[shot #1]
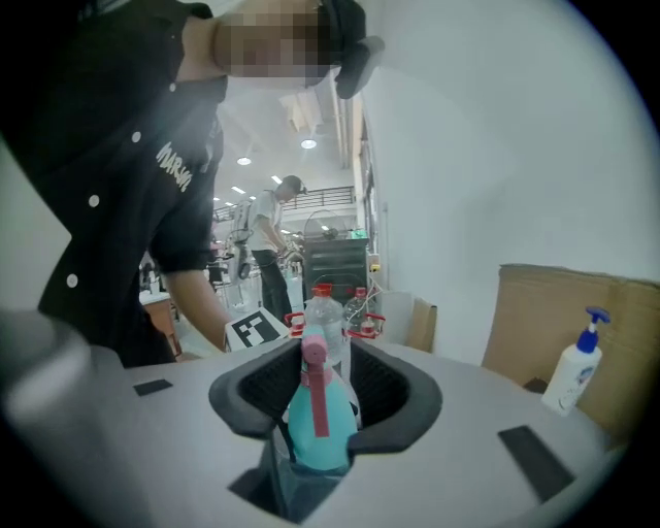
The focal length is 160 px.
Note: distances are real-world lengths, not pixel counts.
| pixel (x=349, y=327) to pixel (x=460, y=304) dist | 61 centimeters |
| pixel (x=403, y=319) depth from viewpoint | 88 centimeters |
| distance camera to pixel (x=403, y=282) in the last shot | 116 centimeters |
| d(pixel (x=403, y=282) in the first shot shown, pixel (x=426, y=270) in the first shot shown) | 42 centimeters |
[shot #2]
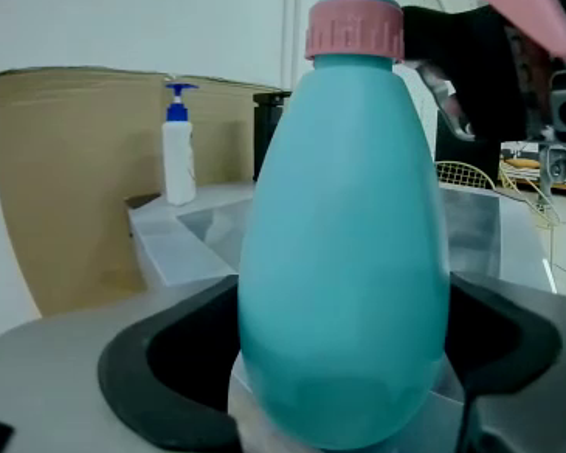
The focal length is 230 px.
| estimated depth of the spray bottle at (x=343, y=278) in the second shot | 7 centimeters |
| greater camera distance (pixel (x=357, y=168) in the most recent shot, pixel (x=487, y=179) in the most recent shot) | pixel (x=487, y=179) in the most recent shot |
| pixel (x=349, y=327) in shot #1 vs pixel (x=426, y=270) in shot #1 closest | pixel (x=426, y=270) in shot #1 |
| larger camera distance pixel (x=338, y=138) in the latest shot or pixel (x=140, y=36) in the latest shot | pixel (x=140, y=36) in the latest shot |
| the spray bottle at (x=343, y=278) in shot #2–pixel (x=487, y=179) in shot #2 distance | 139 centimeters |
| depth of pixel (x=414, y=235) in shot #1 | 91 centimeters |
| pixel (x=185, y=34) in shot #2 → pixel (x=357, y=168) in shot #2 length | 49 centimeters |
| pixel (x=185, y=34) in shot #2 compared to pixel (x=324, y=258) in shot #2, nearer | pixel (x=324, y=258) in shot #2 |
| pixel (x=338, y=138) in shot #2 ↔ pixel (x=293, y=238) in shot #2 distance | 3 centimeters |
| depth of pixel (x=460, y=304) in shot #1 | 47 centimeters |
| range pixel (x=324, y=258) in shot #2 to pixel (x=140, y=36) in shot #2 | 48 centimeters |
